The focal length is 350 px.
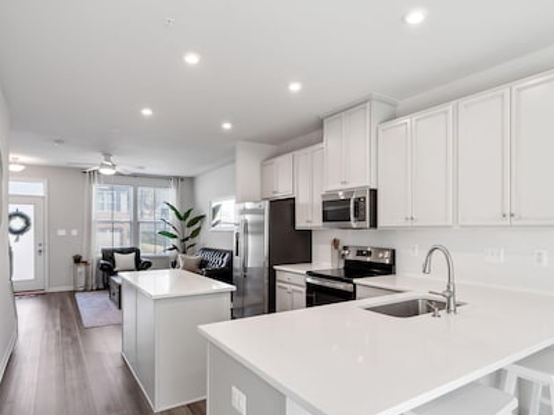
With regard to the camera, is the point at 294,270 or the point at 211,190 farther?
the point at 211,190

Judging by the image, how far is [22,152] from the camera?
21.2 feet

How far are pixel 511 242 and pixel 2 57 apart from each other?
4.18m

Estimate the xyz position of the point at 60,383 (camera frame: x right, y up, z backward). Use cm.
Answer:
(-190, -156, -306)

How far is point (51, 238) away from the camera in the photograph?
305 inches

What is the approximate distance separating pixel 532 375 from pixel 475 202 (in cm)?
141

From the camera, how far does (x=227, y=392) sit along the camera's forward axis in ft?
4.85

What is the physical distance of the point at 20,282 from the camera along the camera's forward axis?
735 centimetres

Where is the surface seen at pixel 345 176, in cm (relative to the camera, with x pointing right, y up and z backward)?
(73, 31, -376)

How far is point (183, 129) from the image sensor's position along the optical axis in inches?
188

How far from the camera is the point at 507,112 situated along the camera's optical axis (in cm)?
250

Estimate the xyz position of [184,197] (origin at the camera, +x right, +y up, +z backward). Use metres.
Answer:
(-2.37, 0.23, -9.26)

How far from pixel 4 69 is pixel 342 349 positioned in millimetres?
3491

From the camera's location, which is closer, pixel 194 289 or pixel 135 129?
pixel 194 289

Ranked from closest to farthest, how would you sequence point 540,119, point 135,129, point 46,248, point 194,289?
point 540,119 → point 194,289 → point 135,129 → point 46,248

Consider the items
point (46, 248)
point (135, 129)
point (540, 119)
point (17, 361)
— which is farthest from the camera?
point (46, 248)

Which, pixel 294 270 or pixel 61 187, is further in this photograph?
pixel 61 187

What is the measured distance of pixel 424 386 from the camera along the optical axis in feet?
3.34

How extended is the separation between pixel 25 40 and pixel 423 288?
137 inches

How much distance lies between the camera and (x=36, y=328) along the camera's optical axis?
4792 millimetres

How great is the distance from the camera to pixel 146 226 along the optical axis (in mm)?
8797

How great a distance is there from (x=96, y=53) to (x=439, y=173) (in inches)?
112

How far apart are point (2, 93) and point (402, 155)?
3814 millimetres
